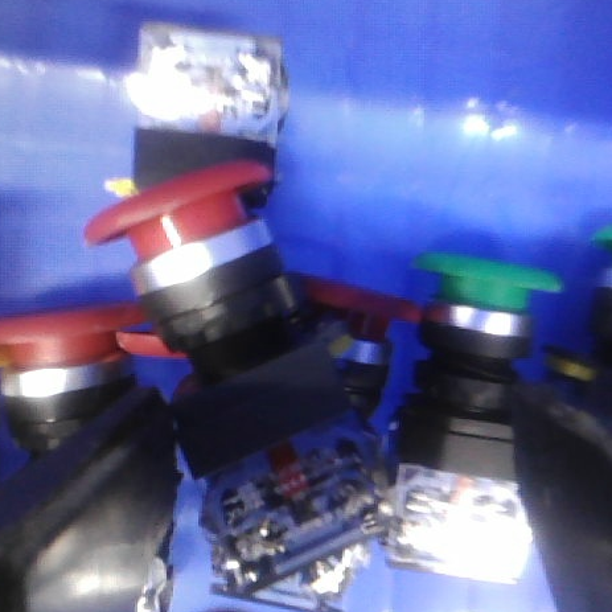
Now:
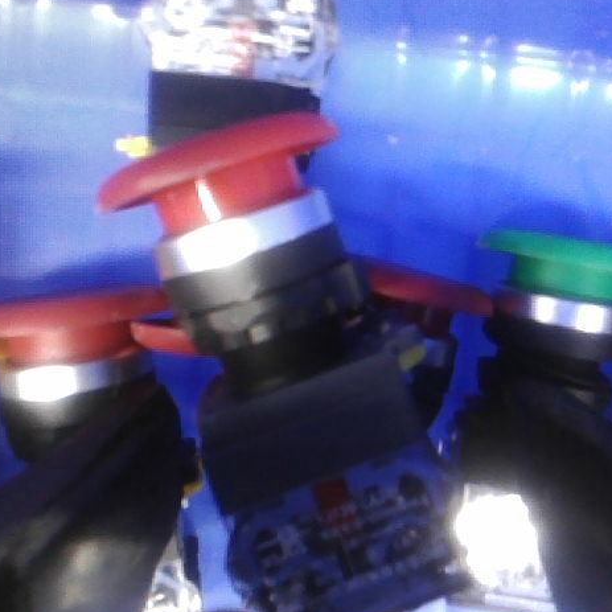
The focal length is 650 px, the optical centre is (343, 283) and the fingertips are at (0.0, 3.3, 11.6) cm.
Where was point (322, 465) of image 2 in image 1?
[272, 433]
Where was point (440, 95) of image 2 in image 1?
[380, 144]
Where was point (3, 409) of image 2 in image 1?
[6, 405]
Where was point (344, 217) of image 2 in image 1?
[302, 245]
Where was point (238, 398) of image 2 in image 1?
[202, 385]
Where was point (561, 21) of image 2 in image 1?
[477, 82]
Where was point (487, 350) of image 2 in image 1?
[421, 355]
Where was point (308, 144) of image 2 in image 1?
[250, 185]
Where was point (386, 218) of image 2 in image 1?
[337, 245]
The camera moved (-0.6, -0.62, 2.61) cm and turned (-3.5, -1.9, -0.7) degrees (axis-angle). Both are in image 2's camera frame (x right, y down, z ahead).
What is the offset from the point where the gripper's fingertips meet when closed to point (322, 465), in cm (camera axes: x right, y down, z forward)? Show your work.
Match in image 1: (272, 433)
Lens distortion: small
With the camera's turn undone = (272, 433) rotated by (3.5, 1.9, 0.7) degrees = (293, 391)
Shift in y = 391 - 465 = -74 px
Pixels from centre = 391 - 283 = 108 px
Depth = (focal length * move down - pixels from centre * move ahead) / shift = (650 * (-0.62) - 108 * 2.61) / (-74) = (-403 - 281.88) / (-74) = -684.88 / (-74) = 9.3 cm
Right of the camera = (x - centre x) * depth / focal length = (322 - 343) * 9.3 / 650 = -0.3 cm
Down from the camera = (y - centre y) * depth / focal length = (465 - 283) * 9.3 / 650 = 2.6 cm
From the fingertips = (right, down, depth) - fingertips = (-0.3, 2.6, 9.3) - (0.0, 3.3, 11.6) = (-0.3, -0.7, -2.3) cm
Between the fingers? maybe
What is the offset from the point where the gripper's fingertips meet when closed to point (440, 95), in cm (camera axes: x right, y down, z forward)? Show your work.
Match in image 1: (380, 144)
Lens distortion: small
With the camera's turn undone = (380, 144) rotated by (3.5, 1.9, 0.7) degrees = (404, 102)
Shift in x = 404 - 440 = -36 px
Pixels from centre = 404 - 343 = 61 px
Depth = (focal length * move right - pixels from centre * move ahead) / shift = (650 * (-0.6) - 61 * 2.61) / (-36) = (-390 - 159.21) / (-36) = -549.21 / (-36) = 15.3 cm
Right of the camera = (x - centre x) * depth / focal length = (440 - 343) * 15.3 / 650 = 2.3 cm
Down from the camera = (y - centre y) * depth / focal length = (95 - 283) * 15.3 / 650 = -4.4 cm
From the fingertips = (right, down, depth) - fingertips = (2.3, -4.4, 15.3) - (0.0, 3.3, 11.6) = (2.3, -7.7, 3.7) cm
Between the fingers? no
